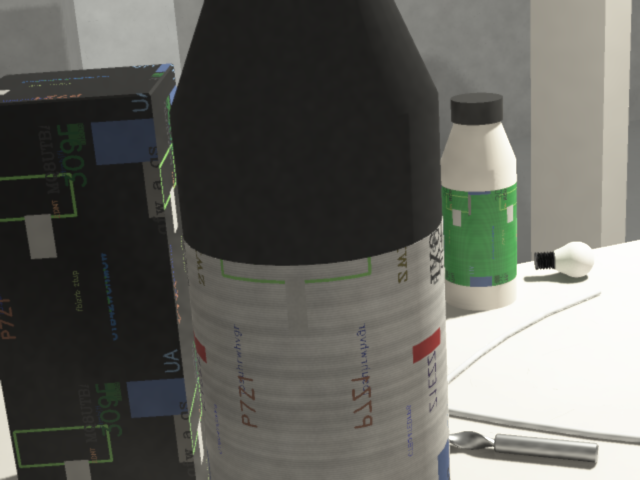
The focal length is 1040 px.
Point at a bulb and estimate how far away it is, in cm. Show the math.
Position in the image: (567, 259)
Endpoints: (534, 259), (594, 259)
Size in the image = 594 - 534 = 60 px
Actual size ~ 3.7 cm
Distance = focal length * actual size / size in the image = 1040 * 3.7 / 60 = 64.1 cm
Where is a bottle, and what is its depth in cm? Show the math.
Position in the image: (479, 206)
Endpoints: (479, 93), (479, 310)
Size in the image = 310 - 93 = 217 px
Actual size ~ 12.8 cm
Distance = focal length * actual size / size in the image = 1040 * 12.8 / 217 = 61.3 cm
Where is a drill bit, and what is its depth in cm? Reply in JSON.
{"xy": [528, 446], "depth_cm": 45.6}
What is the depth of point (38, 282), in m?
0.384
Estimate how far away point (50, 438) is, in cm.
40.4
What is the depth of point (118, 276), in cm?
38.3
